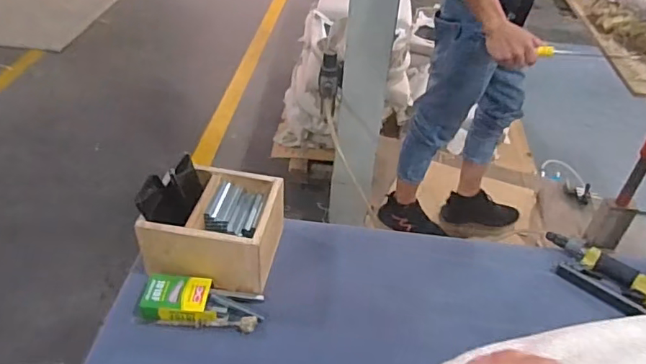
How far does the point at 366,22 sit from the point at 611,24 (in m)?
0.611

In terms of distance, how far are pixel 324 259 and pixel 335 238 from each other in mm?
55

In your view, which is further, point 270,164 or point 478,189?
point 270,164

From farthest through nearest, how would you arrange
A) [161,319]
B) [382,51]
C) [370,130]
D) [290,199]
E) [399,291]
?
[290,199]
[370,130]
[382,51]
[399,291]
[161,319]

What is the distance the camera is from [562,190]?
80.73 inches

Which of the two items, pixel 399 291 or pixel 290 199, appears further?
pixel 290 199

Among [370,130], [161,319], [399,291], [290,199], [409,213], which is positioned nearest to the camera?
[161,319]

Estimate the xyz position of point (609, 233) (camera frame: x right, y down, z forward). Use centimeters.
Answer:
(101.0, 18.1, 183.1)

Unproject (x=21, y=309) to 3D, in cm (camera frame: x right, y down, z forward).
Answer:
(-103.7, 43.9, 176.4)

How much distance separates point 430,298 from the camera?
0.967 m

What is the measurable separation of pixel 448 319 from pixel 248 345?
362 mm

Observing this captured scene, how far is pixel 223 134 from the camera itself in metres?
2.758

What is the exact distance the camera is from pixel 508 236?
183.4 cm

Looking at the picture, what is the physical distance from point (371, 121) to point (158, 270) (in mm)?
812

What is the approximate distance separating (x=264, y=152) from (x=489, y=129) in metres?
1.212

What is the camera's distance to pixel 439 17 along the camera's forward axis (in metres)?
1.385

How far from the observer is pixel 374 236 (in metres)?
1.071

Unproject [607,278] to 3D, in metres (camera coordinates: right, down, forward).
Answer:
(0.554, 0.189, 1.010)

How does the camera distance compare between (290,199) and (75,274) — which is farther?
(290,199)

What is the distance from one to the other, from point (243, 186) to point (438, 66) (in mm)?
702

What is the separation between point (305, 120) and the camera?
2386 mm

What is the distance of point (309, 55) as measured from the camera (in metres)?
2.407

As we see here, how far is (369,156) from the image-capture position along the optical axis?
1.596 m
